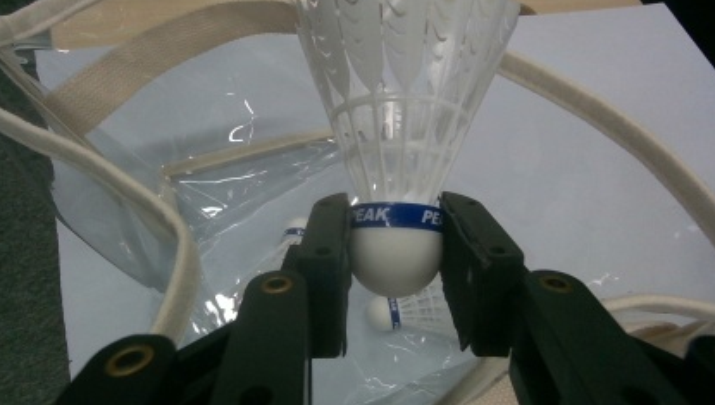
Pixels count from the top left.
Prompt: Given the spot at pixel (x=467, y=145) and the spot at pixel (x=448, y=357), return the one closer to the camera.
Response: spot at pixel (x=448, y=357)

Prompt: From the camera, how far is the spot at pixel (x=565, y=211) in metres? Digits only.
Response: 0.375

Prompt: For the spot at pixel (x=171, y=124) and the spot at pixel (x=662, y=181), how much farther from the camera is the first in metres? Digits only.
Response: 0.180

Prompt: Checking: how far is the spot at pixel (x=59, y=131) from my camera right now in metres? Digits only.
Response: 0.199

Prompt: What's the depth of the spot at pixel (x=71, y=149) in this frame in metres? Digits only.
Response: 0.124

